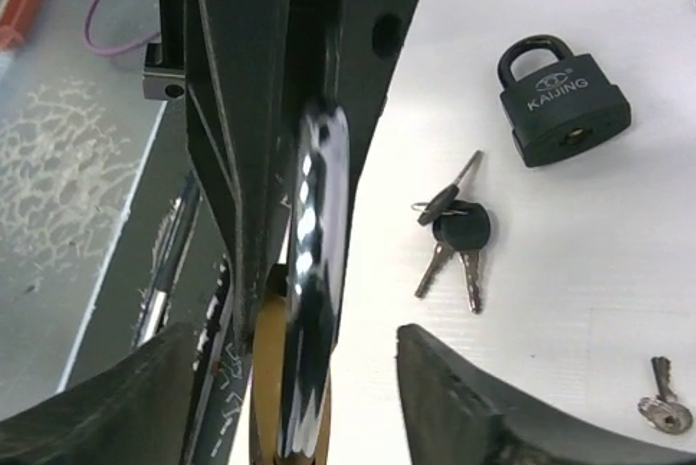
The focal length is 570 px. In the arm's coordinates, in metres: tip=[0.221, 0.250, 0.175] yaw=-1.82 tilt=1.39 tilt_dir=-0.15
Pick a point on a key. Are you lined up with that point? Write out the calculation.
Key: pixel (660, 409)
Where the gripper would land if lowered straight down: (294, 338)
Gap right in the image ≈ 0.091 m
Gap up in the image ≈ 0.007 m (as if seen from straight overhead; perspective puts the point's pixel below the landing spot)
Image right, in the arm's axes = (cos(yaw), sin(yaw)) = (cos(-1.82), sin(-1.82)) = (-0.247, -0.969)
Image up, in the arm's axes = (-sin(yaw), cos(yaw)) = (0.969, -0.247)
Move = gap right * image right + gap up * image up = 0.091 * (-0.247, -0.969) + 0.007 * (0.969, -0.247) = (-0.016, -0.090) m
Target = tip + move = (0.221, 0.250) + (-0.016, -0.090) = (0.205, 0.160) m
Distance to move = sqrt((-0.016)^2 + (-0.090)^2) = 0.091 m
Lined up (within 0.02 m)? 0.091 >= 0.02, so no
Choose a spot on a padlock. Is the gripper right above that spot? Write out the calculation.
Padlock: pixel (565, 107)
Where the gripper would land if lowered straight down: (294, 338)
Gap right in the image ≈ 0.088 m
Gap up in the image ≈ 0.162 m
Image right, in the arm's axes = (cos(yaw), sin(yaw)) = (cos(-1.82), sin(-1.82)) = (-0.247, -0.969)
Image up, in the arm's axes = (-sin(yaw), cos(yaw)) = (0.969, -0.247)
Move = gap right * image right + gap up * image up = 0.088 * (-0.247, -0.969) + 0.162 * (0.969, -0.247) = (0.135, -0.125) m
Target = tip + move = (0.221, 0.250) + (0.135, -0.125) = (0.356, 0.125) m
Distance to move = sqrt(0.135^2 + (-0.125)^2) = 0.184 m
Lined up (within 0.02 m)? 0.184 >= 0.02, so no
